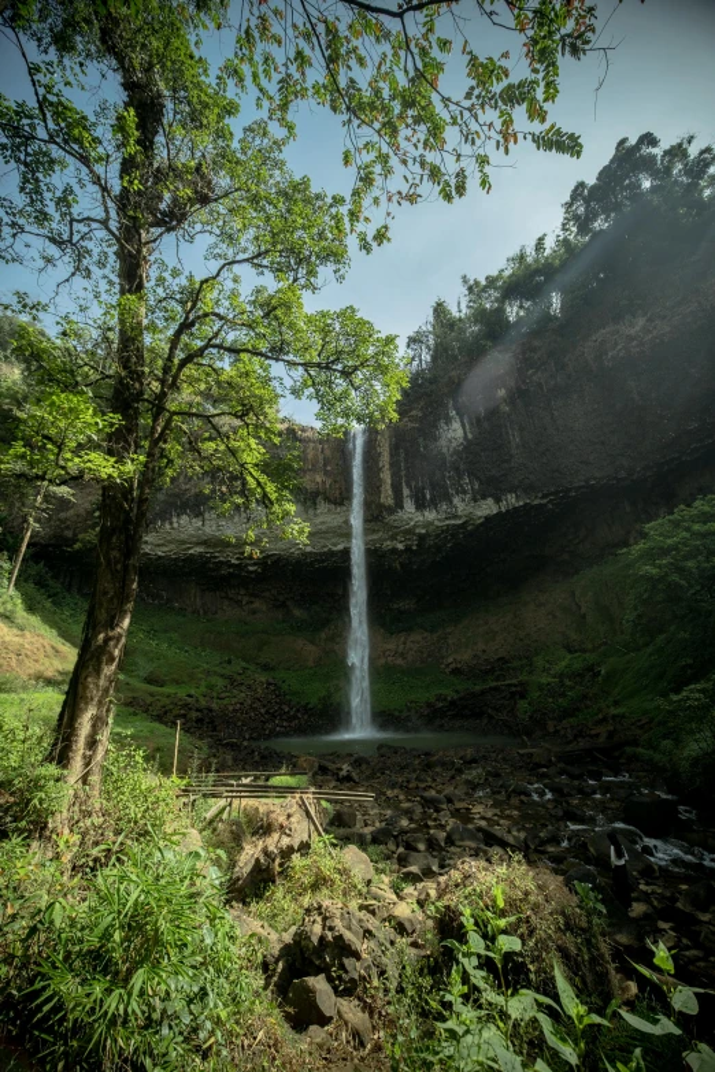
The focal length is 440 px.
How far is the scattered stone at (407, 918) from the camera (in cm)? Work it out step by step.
Edge pixels: (392, 907), (418, 932)
True span ~ 28.9 cm
Span in pixels = sqrt((418 - 392)**2 + (932 - 907)**2) = 36 px
Distance from the camera = focal length * true span / span in pixels = 440 * 28.9 / 36 = 353.2 cm
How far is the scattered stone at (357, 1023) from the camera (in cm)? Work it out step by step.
Edge pixels: (336, 998), (371, 1042)
True span ~ 33.8 cm
Span in pixels = sqrt((371 - 336)**2 + (1042 - 998)**2) = 56 px
Distance from the camera = focal length * true span / span in pixels = 440 * 33.8 / 56 = 265.6 cm
